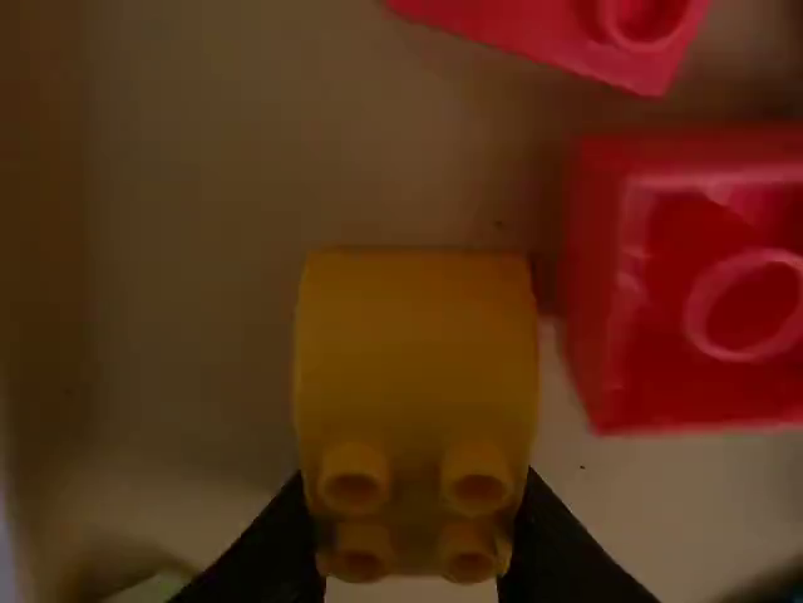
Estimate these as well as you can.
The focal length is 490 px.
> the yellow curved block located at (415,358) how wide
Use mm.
32 millimetres.
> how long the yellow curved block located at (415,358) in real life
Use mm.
51 millimetres.
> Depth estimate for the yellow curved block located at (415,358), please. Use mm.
63 millimetres.
